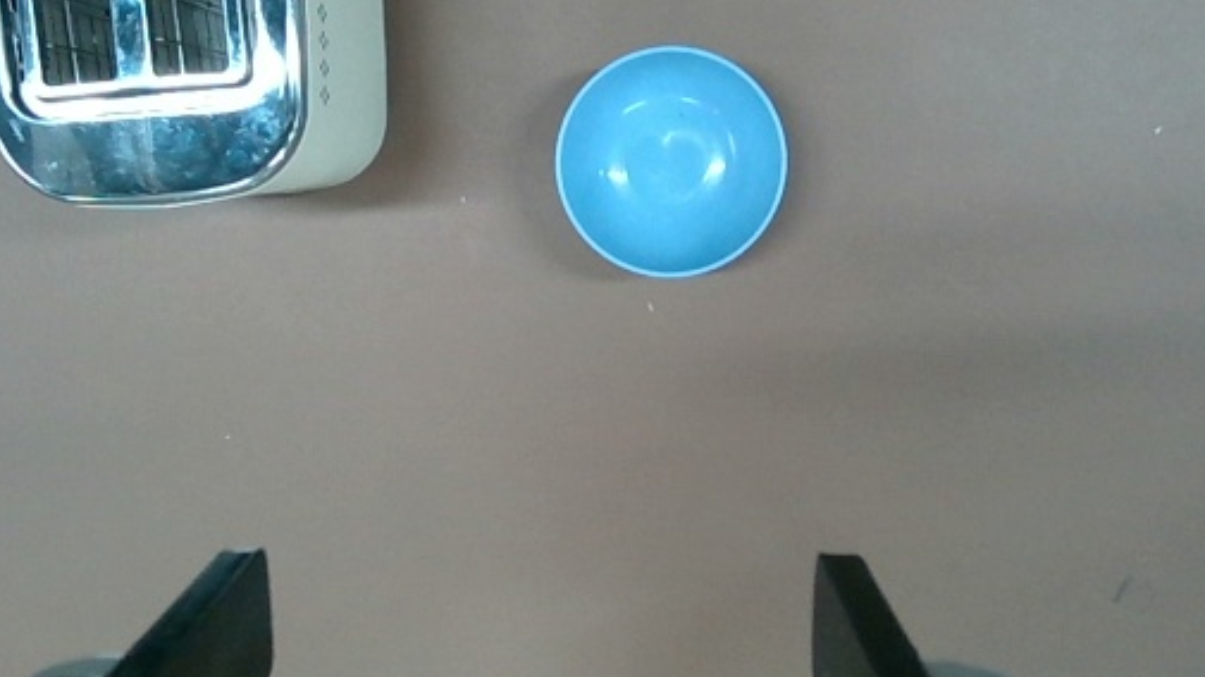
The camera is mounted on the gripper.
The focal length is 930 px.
### Before I pick it up, is the blue bowl wider than 100 millimeters?
A) No
B) Yes
B

